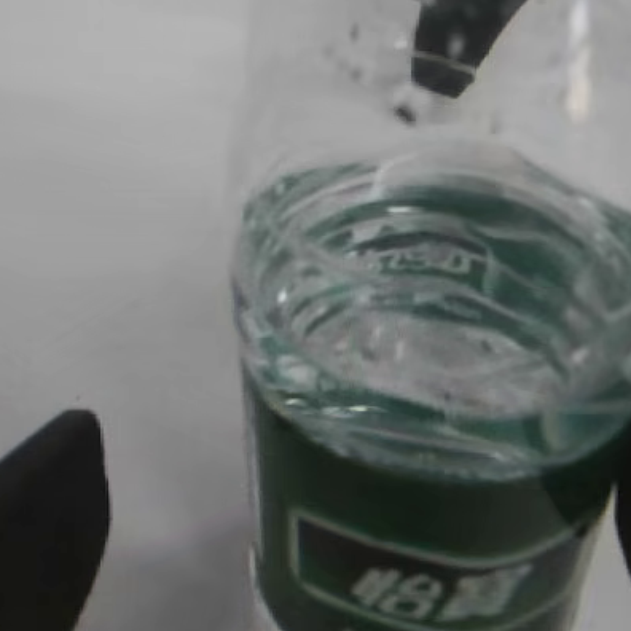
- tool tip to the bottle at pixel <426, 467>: 2.6 centimetres
